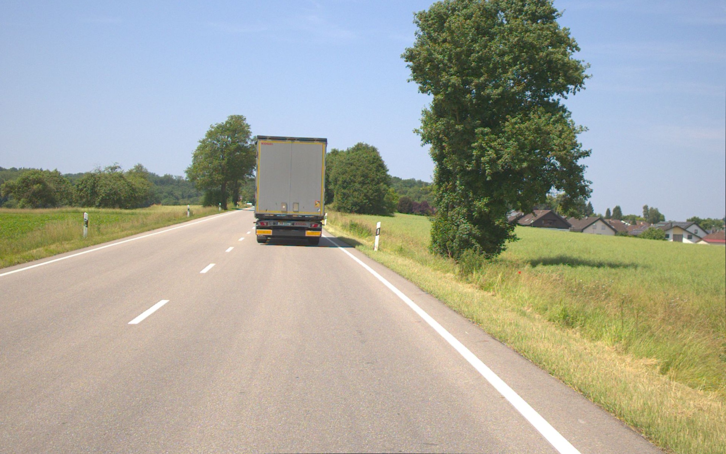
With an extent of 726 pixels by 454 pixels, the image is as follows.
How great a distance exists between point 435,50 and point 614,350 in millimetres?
29529

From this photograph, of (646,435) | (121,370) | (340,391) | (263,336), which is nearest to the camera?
(646,435)

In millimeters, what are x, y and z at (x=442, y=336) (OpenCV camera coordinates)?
(969, 1334, 15328)

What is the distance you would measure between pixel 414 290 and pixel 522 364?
10890 millimetres

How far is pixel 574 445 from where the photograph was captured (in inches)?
327

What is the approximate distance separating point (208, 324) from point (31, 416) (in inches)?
284

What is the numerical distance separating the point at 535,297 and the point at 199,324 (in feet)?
31.4

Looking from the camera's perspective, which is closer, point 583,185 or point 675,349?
point 675,349

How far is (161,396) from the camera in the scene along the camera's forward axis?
10.3 m

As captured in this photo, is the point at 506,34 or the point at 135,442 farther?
the point at 506,34

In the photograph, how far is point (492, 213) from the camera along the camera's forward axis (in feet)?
140

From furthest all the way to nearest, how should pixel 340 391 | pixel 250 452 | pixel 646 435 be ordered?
pixel 340 391, pixel 646 435, pixel 250 452

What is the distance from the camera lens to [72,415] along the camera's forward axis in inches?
368

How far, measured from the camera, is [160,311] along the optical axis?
18.4 meters

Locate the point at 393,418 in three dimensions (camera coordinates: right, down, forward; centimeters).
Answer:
(24, 141, 942)

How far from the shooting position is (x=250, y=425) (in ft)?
29.7

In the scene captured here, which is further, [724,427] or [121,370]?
[121,370]

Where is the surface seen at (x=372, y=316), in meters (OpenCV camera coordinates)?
(0.16, 1.30, 18.04)

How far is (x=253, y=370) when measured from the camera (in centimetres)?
1198

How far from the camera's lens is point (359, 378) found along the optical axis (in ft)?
37.9

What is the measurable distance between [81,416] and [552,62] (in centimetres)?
3557

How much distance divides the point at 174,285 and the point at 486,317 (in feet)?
26.2

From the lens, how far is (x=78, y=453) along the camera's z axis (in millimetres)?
8038
